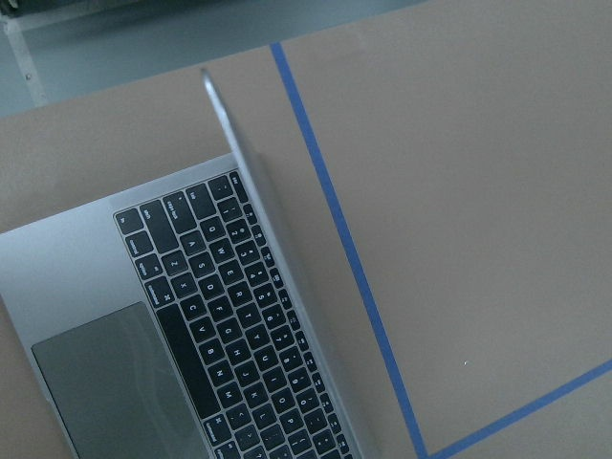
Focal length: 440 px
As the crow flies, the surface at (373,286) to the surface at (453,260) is 9cm.
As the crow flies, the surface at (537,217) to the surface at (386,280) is 18cm.
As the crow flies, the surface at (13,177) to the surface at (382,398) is 36cm.
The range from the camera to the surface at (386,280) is 41cm.
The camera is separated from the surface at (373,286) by 41cm.
